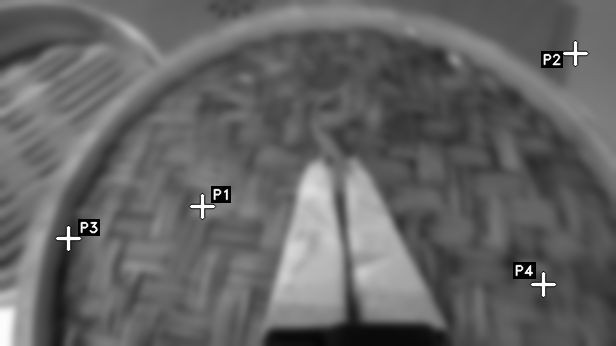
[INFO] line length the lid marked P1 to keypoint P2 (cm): 54.8
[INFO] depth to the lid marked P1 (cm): 15.9
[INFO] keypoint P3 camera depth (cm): 15.4
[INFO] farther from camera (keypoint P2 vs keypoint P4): keypoint P2
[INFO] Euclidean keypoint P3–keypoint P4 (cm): 22.0
